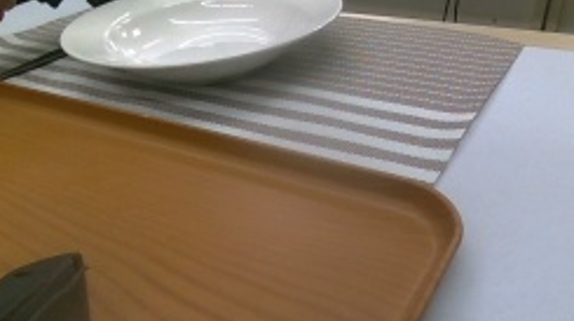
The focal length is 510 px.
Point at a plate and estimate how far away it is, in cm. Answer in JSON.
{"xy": [197, 19], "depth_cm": 44.2}
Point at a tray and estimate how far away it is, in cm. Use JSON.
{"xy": [78, 240], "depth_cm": 23.1}
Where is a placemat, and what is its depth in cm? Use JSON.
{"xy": [420, 87], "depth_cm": 33.1}
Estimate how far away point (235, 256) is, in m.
0.213
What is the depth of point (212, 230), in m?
0.228
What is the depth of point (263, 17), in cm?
42.6
